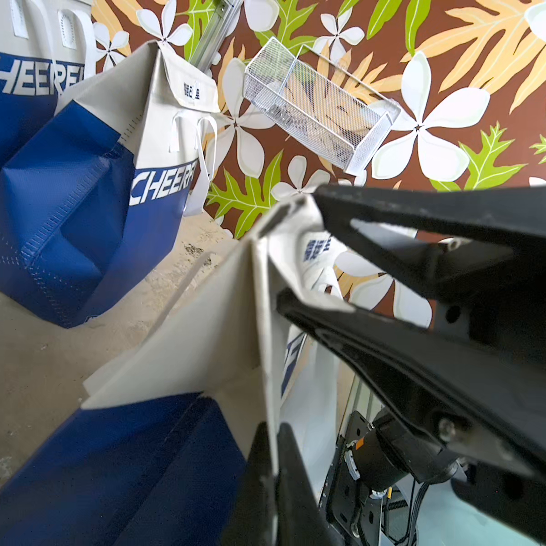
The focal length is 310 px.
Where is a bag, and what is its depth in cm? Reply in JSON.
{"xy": [78, 226], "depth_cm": 27.9}
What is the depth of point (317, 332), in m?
0.094
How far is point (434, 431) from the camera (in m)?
0.098
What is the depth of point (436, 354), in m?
0.073
